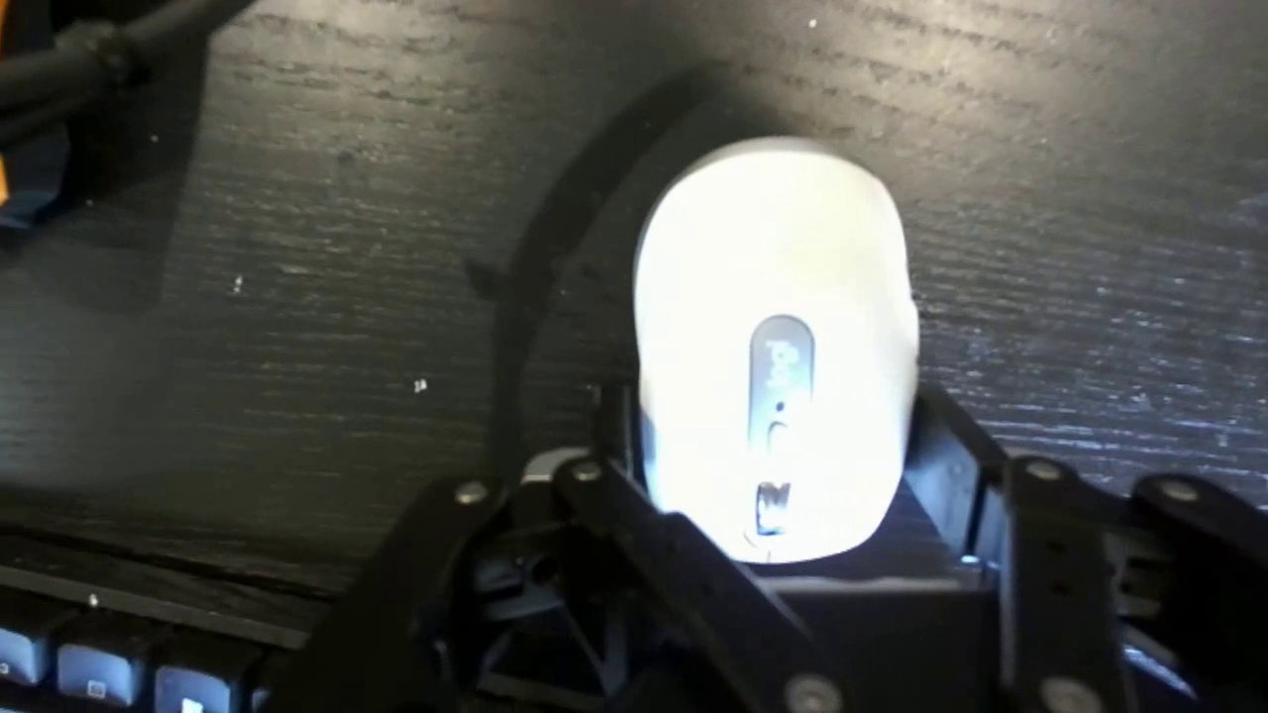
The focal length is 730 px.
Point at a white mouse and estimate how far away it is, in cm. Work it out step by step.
Pixel: (777, 328)
Edges: (765, 138), (791, 561)
Apparent size = √((791 − 765)² + (561 − 138)²) = 424 px
Actual size ≈ 8.7 cm
Distance = focal length × actual size / apparent size = 730 × 8.7 / 424 = 15.0 cm
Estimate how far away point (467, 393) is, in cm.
18.7
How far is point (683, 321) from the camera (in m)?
0.14
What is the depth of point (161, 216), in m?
0.18
